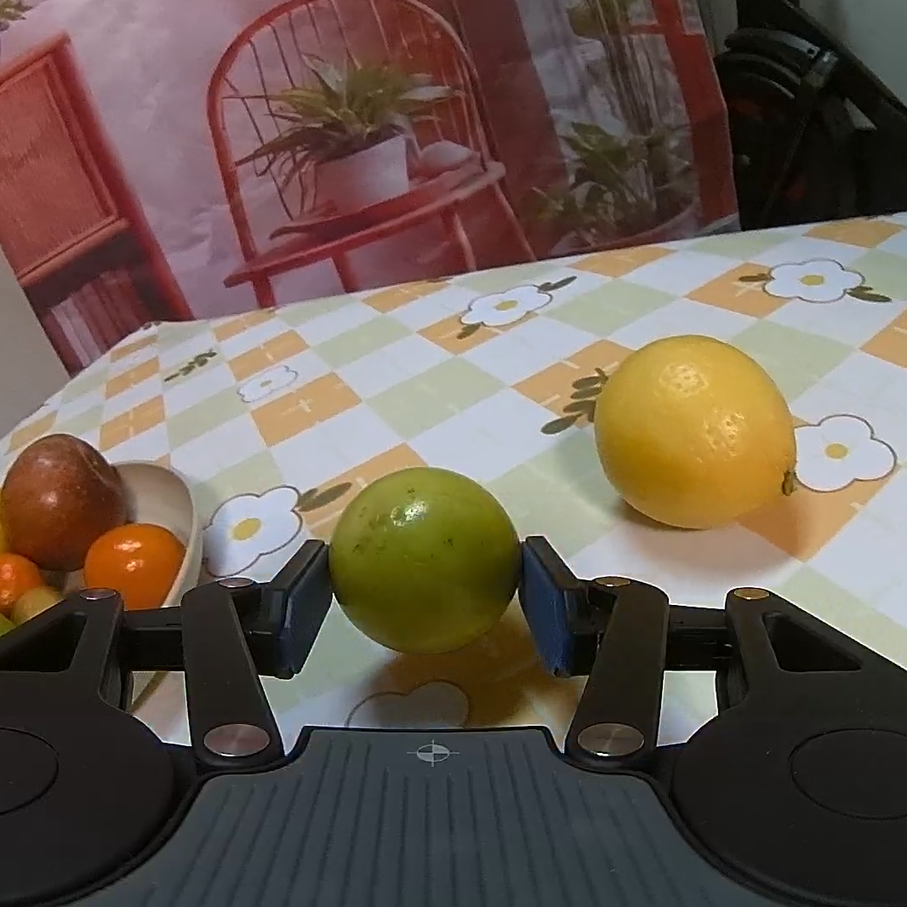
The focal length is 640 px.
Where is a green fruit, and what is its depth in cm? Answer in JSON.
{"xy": [423, 556], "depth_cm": 12.8}
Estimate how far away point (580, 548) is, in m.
0.192
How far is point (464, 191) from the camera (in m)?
0.944
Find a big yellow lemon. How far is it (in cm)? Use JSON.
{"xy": [693, 422], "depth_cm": 15.7}
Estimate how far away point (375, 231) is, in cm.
91.9
